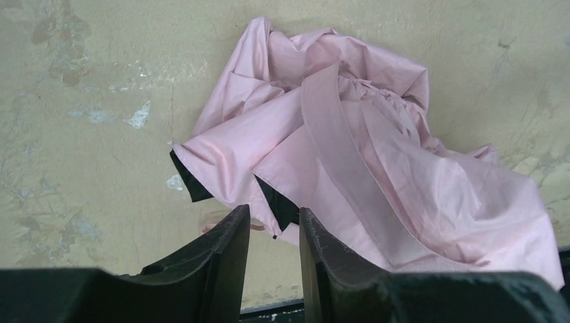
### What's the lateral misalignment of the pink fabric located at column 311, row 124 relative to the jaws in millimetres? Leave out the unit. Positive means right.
+22

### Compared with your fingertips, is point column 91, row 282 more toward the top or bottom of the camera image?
bottom

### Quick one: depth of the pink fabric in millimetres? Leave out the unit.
183

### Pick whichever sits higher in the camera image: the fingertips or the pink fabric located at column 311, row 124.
the pink fabric located at column 311, row 124

